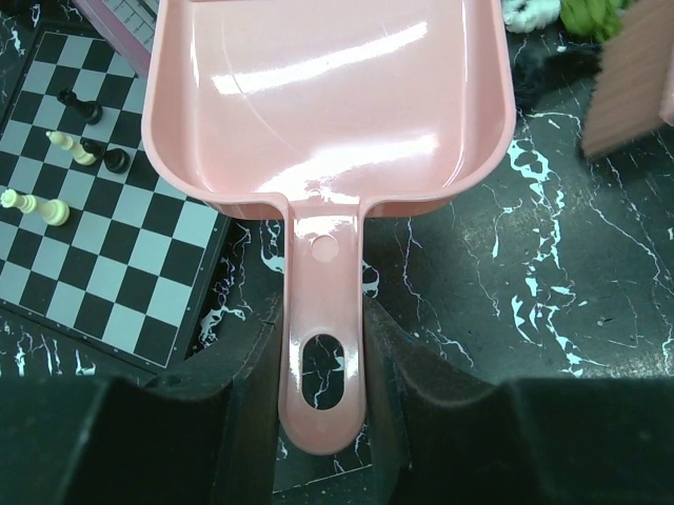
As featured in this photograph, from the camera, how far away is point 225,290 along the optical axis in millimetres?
367

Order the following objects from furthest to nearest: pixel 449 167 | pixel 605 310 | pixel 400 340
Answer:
pixel 605 310
pixel 449 167
pixel 400 340

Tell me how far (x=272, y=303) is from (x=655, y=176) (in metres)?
0.31

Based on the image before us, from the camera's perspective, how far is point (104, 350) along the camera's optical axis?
14.30 inches

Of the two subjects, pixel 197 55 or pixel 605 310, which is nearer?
pixel 197 55

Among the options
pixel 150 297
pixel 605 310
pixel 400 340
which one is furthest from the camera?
pixel 150 297

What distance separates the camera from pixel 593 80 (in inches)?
12.57

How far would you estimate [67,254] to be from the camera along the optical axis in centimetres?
39.1

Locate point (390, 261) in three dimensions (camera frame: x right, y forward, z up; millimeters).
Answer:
(49, 335, -4)

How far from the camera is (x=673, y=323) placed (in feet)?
0.92

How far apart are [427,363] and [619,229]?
11.34 inches

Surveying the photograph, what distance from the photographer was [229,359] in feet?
0.28

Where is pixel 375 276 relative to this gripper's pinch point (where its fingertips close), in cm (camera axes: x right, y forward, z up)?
(3.9, 18.7, 0.2)

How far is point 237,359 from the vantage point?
87mm

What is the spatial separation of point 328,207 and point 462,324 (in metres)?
0.21

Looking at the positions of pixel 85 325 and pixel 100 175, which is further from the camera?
pixel 100 175

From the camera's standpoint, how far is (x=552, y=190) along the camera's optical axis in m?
0.31

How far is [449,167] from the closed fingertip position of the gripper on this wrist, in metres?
0.08

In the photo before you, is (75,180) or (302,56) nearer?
(302,56)

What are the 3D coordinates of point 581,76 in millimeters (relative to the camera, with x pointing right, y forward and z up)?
(200, 322, 142)

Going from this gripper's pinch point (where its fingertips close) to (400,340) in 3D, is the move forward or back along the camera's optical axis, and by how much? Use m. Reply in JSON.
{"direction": "back", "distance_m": 0.049}

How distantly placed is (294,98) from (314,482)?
0.931 feet

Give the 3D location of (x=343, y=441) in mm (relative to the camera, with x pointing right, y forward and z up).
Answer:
(4, 126, -57)

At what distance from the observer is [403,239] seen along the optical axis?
33.5cm

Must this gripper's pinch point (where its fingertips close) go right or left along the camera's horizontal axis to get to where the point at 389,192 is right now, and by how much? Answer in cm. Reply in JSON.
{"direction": "right", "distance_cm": 2.7}

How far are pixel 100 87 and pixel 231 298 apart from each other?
10.30 inches

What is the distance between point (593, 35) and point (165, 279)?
0.40m
